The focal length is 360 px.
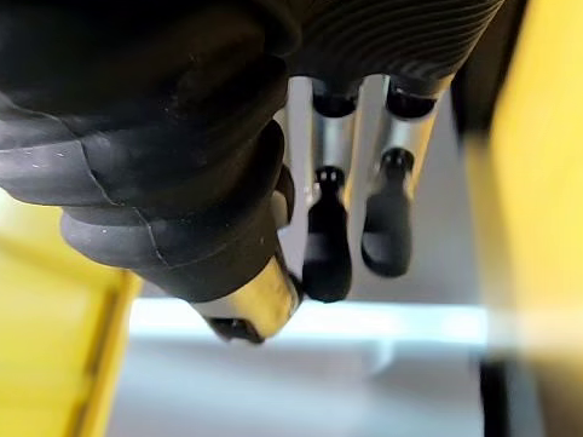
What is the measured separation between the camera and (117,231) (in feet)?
0.230

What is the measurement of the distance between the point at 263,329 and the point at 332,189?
62 mm

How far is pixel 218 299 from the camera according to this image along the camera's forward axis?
0.094 metres

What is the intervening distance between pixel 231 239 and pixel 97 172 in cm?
3.0

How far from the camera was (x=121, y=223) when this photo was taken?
6.9 cm

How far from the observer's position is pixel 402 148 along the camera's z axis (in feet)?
0.441

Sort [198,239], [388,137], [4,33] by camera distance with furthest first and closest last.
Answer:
[388,137] > [198,239] > [4,33]

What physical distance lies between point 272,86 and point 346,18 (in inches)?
1.00

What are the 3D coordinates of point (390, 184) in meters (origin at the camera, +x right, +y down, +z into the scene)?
(0.036, -0.012, 0.135)

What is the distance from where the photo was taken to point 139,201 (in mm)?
61

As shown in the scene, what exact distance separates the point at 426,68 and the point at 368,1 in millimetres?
29

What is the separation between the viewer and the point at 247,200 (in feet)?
0.246

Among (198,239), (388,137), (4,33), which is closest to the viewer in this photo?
(4,33)

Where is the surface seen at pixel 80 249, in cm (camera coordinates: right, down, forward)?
(-4.4, 0.7, 7.4)

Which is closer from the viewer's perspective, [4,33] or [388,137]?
[4,33]

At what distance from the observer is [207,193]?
2.60 inches

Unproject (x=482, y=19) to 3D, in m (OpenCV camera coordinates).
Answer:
(0.040, -0.042, 0.080)

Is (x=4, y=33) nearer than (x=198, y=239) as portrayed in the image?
Yes

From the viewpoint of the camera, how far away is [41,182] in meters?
0.059

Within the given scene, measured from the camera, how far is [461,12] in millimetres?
76
